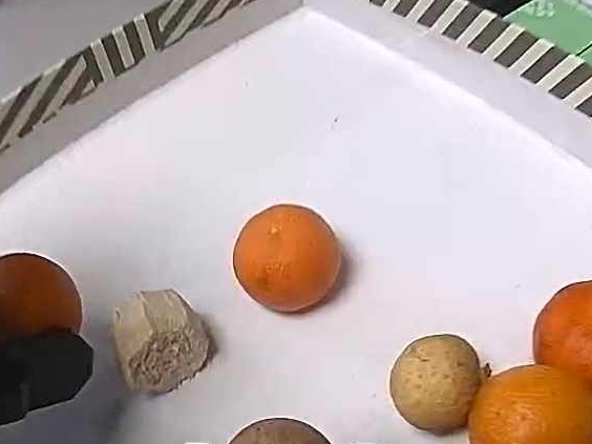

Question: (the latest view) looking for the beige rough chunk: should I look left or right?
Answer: left

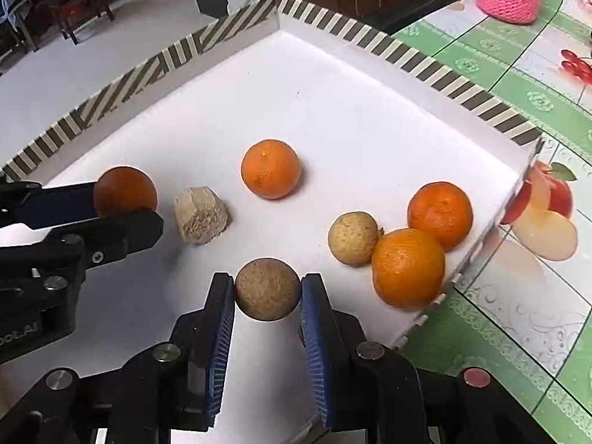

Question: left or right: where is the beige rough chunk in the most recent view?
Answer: left

